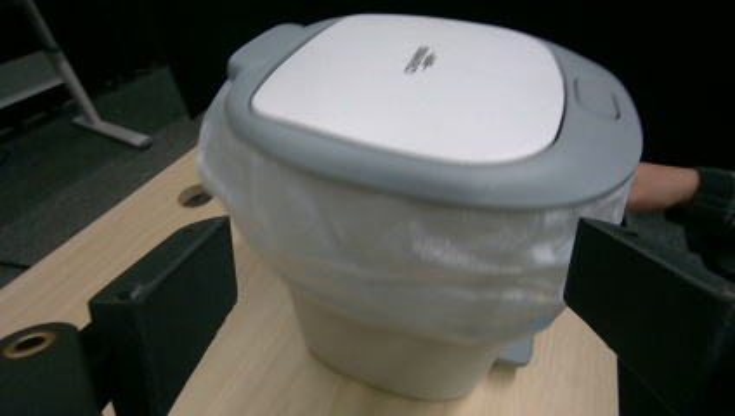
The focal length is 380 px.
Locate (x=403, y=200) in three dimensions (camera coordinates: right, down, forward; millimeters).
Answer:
(14, -3, 153)

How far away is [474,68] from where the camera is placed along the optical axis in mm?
206

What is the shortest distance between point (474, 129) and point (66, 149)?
2165 millimetres

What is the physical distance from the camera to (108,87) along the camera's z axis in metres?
2.215

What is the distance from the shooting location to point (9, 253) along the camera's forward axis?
129.8 centimetres

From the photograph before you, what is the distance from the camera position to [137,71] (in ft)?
7.687

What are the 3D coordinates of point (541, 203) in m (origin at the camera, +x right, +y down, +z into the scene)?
(0.067, -0.002, 0.144)

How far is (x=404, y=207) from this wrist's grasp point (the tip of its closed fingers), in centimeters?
4.2

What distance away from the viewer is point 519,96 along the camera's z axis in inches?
7.26

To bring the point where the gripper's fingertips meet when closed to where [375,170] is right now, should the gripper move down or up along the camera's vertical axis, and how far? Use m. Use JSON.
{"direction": "up", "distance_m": 0.023}

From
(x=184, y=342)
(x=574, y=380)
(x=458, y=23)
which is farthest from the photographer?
(x=574, y=380)

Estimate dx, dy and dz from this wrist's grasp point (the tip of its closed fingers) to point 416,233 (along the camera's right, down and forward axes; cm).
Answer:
(1.1, 0.3, 4.4)

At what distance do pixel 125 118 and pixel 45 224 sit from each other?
76.8cm

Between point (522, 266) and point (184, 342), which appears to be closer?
point (184, 342)

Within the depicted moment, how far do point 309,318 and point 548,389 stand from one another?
8.61 inches

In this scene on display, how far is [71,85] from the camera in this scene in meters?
1.709

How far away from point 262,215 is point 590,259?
5.37 inches

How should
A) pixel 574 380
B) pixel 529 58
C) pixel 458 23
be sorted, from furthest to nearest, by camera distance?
pixel 574 380 → pixel 458 23 → pixel 529 58

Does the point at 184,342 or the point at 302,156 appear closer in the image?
the point at 184,342

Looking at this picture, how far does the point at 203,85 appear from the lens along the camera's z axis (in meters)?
1.502

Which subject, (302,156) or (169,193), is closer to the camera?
(302,156)

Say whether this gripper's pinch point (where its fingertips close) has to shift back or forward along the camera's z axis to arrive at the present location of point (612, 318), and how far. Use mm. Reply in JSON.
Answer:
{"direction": "back", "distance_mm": 31}

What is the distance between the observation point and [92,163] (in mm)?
1669

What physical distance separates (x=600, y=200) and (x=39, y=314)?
1.642 feet

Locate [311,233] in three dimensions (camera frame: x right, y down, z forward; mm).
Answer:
(-26, 11, 172)

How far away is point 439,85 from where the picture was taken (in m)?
0.191

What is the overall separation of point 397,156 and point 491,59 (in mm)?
107
